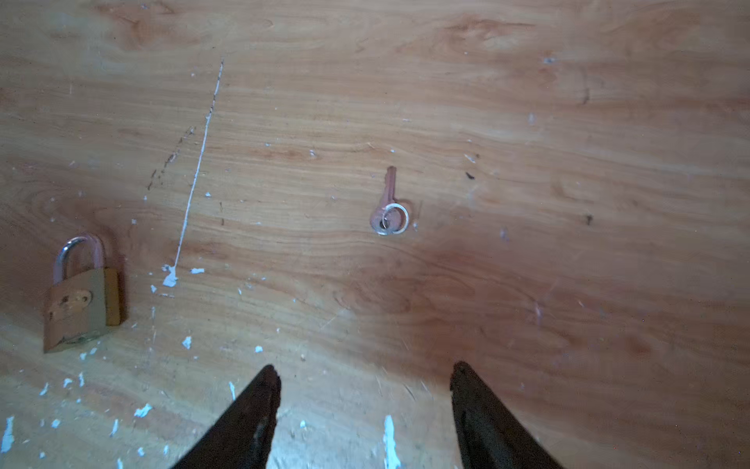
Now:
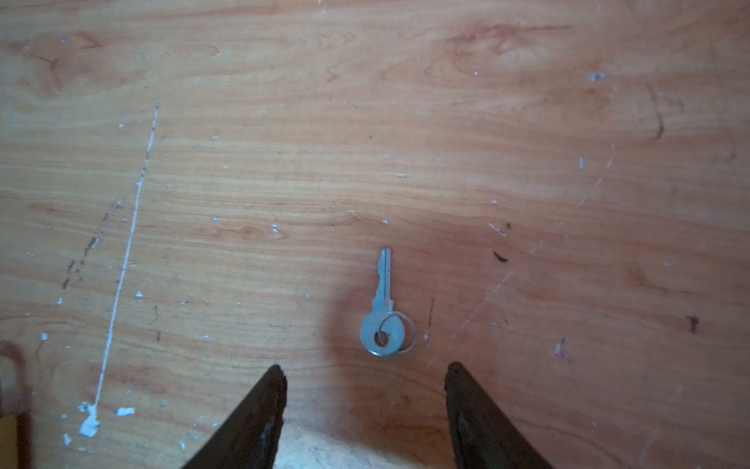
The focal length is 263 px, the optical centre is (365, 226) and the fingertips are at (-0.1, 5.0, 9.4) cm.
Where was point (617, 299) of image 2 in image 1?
[543, 204]
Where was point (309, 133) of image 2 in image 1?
[340, 88]
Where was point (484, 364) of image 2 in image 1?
[452, 242]
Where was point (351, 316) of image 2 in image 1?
[364, 211]
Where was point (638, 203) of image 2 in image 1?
[565, 145]
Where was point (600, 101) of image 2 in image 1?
[549, 77]
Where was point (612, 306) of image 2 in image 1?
[539, 208]
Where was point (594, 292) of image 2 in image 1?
[529, 200]
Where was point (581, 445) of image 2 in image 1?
[509, 290]
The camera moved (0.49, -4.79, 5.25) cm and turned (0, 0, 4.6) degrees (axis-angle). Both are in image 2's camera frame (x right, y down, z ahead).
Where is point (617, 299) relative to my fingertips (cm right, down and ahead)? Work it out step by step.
Same point in image 1: (543, 204)
Lens distortion: small
Without the rotation = (543, 204) rotated by (0, 0, -4.6) degrees = (541, 190)
Shift in y = 190 − 299 = -109 px
Pixels from centre = 190 − 226 = -36 px
Depth = (focal length × move down − pixels from centre × move ahead) ÷ shift = (263 × (-4.79) − (-36) × 5.25) ÷ (-109) = (-1259.77 − (-189)) ÷ (-109) = -1070.77 ÷ (-109) = 9.8 cm
Right of the camera = (x − centre x) × depth ÷ focal length = (617 − 365) × 9.8 ÷ 263 = 9.4 cm
Down from the camera = (y − centre y) × depth ÷ focal length = (299 − 226) × 9.8 ÷ 263 = 2.7 cm
Offset = (right, down, depth) − fingertips = (9.4, 2.7, 9.8) − (-0.1, 5.0, 9.4) = (9.5, -2.3, 0.4) cm
Would closing now pinch that exact spot? no
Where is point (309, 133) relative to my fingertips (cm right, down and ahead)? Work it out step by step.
Same point in image 1: (340, 88)
Lens distortion: small, but non-square pixels can throw off triangulation
Depth by eye ≈ 14.9 cm
Right of the camera ≈ -3.2 cm
Down from the camera ≈ -4.9 cm
Offset = (right, down, depth) − fingertips = (-3.2, -4.9, 14.9) − (-0.1, 5.0, 9.4) = (-3.1, -9.9, 5.5) cm
Would closing now pinch that exact spot? no
